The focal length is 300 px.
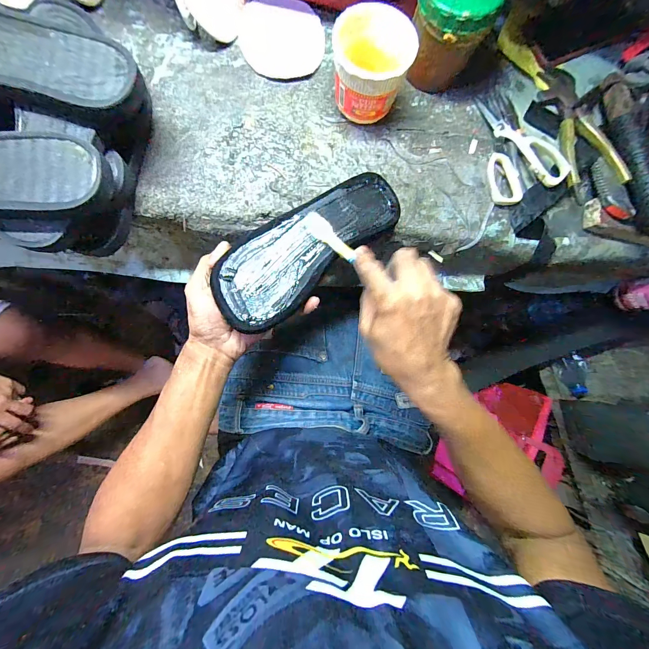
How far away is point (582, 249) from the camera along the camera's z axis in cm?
44.0

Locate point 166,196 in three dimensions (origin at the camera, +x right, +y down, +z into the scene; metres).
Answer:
(-0.199, -0.162, 0.383)

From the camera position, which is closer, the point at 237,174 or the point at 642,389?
the point at 237,174

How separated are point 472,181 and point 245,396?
469mm

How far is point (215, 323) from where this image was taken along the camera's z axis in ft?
1.083

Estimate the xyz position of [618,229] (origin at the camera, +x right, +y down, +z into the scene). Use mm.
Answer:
(406, -132, 418)

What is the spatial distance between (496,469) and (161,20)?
66.6cm

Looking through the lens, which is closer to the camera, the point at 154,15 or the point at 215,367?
the point at 215,367

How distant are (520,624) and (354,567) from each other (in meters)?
0.110

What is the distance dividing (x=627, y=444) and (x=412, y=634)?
67.5 centimetres

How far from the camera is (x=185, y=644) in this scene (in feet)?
0.530

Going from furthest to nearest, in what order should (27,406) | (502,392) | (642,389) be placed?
(502,392)
(642,389)
(27,406)

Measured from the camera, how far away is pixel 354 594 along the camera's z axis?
0.653 ft

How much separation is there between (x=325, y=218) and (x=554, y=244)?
1.120 feet

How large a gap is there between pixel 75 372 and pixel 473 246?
0.843 meters

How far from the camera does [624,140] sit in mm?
411

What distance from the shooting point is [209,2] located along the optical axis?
0.367 metres

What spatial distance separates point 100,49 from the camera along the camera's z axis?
290 mm

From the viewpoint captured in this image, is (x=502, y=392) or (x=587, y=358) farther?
(x=502, y=392)

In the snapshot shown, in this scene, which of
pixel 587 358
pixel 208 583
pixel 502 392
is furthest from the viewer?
pixel 502 392

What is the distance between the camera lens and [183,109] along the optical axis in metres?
0.392

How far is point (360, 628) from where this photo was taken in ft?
0.584

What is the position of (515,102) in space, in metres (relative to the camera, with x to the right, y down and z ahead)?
(0.274, -0.319, 0.436)
